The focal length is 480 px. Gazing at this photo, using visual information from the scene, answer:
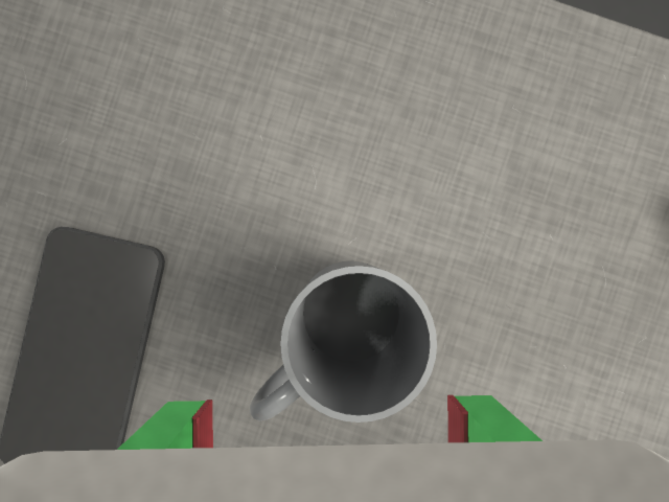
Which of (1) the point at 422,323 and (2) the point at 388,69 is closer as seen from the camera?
(1) the point at 422,323

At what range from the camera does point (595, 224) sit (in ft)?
1.055

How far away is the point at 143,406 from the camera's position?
32.2cm

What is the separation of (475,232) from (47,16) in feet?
1.050

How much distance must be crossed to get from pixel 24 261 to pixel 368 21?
0.280m

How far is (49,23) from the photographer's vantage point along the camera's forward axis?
32.2 centimetres

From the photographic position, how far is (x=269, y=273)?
322 millimetres

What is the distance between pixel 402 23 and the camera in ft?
1.055

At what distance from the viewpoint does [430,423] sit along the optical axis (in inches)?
12.67

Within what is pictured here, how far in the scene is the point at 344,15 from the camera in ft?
1.055

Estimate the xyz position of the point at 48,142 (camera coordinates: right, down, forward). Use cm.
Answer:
(-19.1, -7.2, 32.2)

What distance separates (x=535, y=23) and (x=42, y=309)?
376 mm

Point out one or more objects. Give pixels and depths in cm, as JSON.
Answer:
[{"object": "phone", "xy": [82, 344], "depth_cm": 31.4}, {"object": "mug", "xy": [351, 346], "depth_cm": 31.8}]

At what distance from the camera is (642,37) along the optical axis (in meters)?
0.321

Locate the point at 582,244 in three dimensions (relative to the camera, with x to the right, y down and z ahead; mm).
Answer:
(166, -5, 321)

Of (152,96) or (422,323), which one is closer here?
(422,323)

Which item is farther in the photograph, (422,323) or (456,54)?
(456,54)

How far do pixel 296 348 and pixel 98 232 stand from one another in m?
0.169
